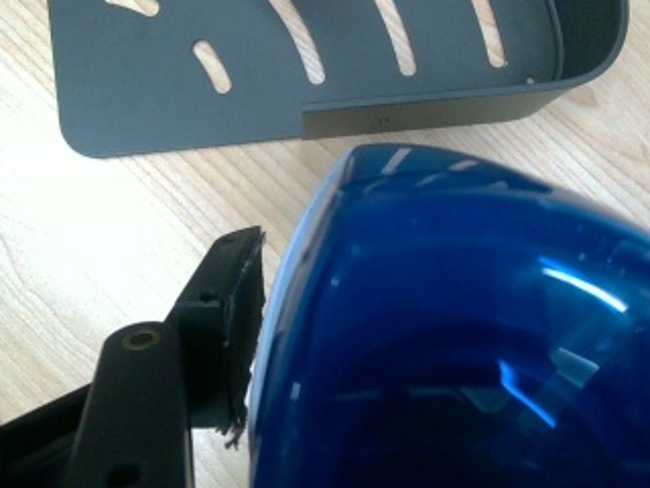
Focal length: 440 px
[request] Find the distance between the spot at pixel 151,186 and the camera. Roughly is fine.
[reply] 188 mm.
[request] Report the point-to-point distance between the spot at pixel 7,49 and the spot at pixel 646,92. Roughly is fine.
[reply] 284 mm.
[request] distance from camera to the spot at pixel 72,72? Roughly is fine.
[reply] 185 mm.
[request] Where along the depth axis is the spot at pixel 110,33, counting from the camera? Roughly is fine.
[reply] 186 mm.
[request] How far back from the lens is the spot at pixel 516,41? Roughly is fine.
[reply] 199 mm.
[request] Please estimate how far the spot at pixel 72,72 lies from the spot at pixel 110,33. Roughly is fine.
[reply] 23 mm.
